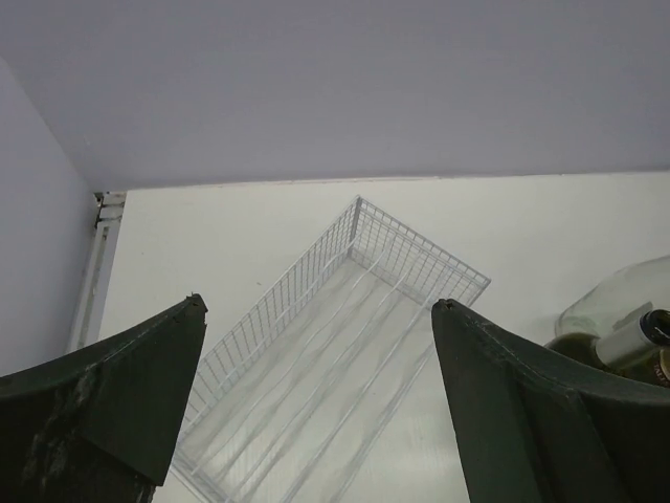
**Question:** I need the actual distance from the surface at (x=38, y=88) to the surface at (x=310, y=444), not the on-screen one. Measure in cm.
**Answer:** Just about 58.7 cm.

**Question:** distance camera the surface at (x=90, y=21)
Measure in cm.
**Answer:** Estimated at 47.8 cm.

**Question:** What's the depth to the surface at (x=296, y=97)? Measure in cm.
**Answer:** Close to 60.0 cm.

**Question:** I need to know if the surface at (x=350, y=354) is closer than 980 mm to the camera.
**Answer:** Yes.

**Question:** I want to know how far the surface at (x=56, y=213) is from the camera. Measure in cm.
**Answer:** 58.4 cm, roughly.

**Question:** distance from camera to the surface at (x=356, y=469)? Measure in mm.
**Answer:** Around 496 mm.

